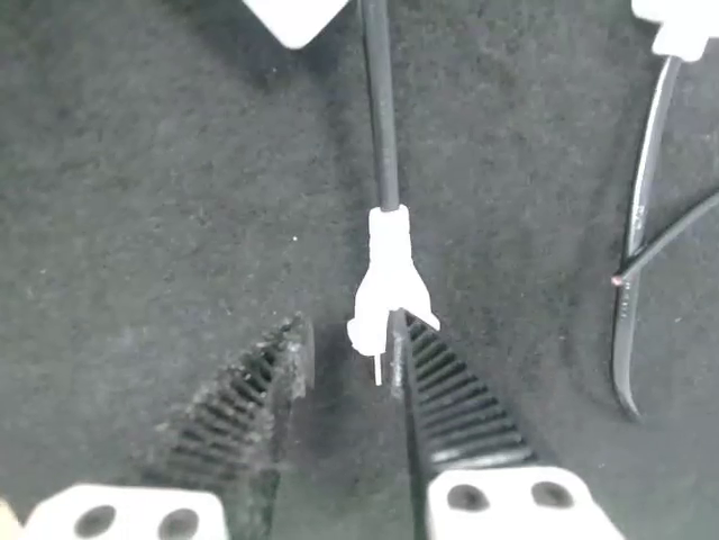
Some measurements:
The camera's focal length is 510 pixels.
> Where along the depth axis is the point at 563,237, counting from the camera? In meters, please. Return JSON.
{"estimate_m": 0.158}
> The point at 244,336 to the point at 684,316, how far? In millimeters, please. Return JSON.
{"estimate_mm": 152}
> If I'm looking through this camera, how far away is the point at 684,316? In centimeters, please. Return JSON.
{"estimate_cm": 18.0}
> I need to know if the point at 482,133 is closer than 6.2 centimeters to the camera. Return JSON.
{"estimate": false}
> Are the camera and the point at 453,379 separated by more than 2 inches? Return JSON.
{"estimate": true}
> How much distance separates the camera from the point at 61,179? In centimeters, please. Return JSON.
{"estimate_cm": 12.1}
